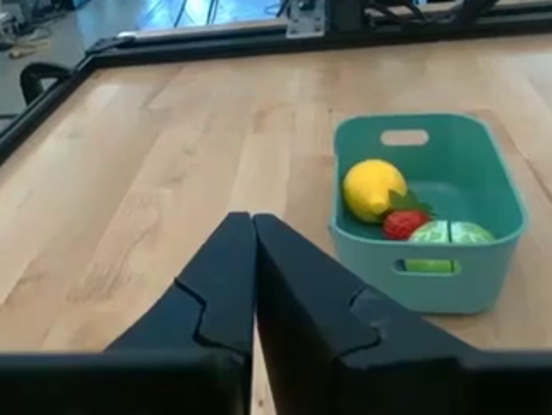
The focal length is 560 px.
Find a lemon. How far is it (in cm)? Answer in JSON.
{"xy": [374, 180], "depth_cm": 37.0}
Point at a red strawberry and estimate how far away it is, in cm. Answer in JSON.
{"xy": [403, 220], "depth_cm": 34.5}
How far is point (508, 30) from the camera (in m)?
0.670
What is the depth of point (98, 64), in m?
0.792
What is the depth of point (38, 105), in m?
0.663
